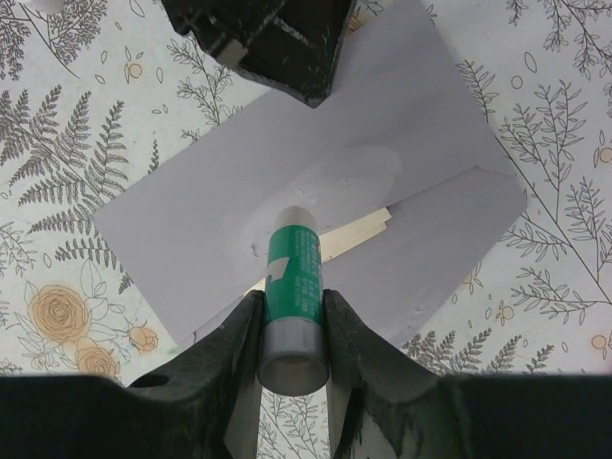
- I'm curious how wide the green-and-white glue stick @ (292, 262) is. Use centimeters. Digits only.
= 1.7
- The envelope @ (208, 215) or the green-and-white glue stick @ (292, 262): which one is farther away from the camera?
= envelope
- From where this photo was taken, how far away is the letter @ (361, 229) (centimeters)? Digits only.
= 24.7
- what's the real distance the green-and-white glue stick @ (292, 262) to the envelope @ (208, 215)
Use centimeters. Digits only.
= 12.6
